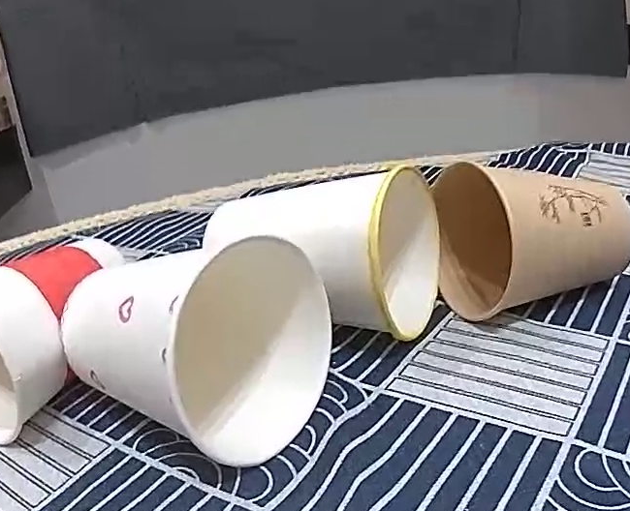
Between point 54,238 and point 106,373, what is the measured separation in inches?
12.55

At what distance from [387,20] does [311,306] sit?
0.901m

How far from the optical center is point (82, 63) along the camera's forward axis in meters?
0.982

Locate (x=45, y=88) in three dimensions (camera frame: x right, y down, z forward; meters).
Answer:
(-0.486, -0.329, 0.993)

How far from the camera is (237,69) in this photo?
3.314 feet

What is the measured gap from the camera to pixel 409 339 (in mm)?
242

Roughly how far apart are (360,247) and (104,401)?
12.7 cm

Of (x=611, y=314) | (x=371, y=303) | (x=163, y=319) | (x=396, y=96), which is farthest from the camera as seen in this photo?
(x=396, y=96)

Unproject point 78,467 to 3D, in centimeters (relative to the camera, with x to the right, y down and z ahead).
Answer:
(-9.0, 7.5, 20.1)

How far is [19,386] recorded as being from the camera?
202 millimetres

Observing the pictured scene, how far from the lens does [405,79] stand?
104.0 cm

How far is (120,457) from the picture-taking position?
8.05 inches

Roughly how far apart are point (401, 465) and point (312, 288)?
0.228 ft

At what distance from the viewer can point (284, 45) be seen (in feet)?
3.280

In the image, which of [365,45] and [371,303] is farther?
[365,45]

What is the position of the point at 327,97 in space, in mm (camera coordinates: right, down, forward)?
(19, -285, 1044)

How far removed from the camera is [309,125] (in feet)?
3.483

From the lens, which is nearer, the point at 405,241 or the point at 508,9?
the point at 405,241

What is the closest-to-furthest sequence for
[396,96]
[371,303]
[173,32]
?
[371,303] < [173,32] < [396,96]

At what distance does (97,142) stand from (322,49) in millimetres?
430

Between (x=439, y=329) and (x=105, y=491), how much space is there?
0.154 m

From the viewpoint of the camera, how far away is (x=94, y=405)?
0.784 ft

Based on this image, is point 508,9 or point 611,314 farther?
point 508,9
